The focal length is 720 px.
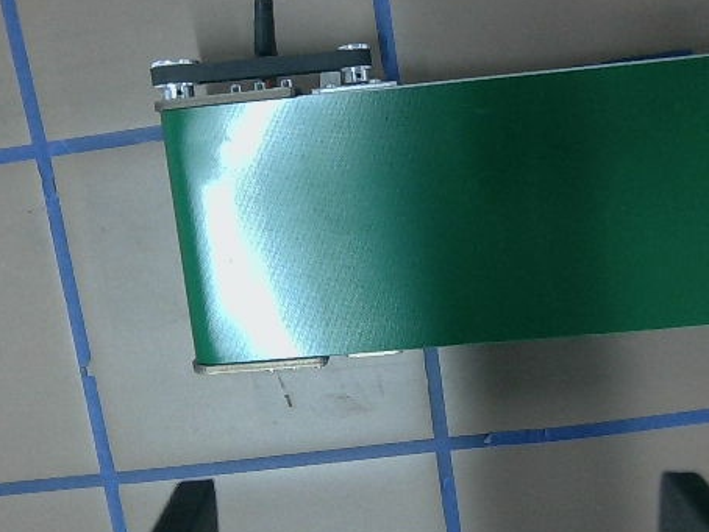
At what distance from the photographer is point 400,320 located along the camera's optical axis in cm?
41.6

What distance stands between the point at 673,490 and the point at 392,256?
27.9cm

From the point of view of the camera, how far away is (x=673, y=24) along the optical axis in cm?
43.8

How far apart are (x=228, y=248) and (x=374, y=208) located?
87 millimetres

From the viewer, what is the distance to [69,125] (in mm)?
483

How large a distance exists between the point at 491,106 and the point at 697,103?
0.110 m

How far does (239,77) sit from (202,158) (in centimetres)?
5.0

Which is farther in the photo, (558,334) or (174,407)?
(174,407)

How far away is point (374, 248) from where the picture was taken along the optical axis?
0.410 meters

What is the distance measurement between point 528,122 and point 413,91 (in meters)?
0.065

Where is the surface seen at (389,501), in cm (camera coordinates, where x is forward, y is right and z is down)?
(52.2, 2.5, 16.7)

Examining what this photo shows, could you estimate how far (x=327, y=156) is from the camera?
0.401 metres

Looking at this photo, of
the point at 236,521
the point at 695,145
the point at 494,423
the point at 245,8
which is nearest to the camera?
the point at 695,145

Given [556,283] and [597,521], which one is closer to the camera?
[556,283]

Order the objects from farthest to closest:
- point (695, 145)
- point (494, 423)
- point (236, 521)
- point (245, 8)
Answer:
1. point (236, 521)
2. point (494, 423)
3. point (245, 8)
4. point (695, 145)

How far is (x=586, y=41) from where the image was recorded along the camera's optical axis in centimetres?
44.4

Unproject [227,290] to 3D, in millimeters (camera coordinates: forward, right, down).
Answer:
(421, -73, 14)

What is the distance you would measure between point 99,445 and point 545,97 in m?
0.389

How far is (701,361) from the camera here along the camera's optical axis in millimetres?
481

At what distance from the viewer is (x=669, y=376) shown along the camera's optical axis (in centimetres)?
48.5

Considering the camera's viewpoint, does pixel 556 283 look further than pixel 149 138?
No

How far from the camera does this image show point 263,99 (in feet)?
1.309

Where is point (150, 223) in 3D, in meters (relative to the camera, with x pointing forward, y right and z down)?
(0.493, -0.138, -0.029)
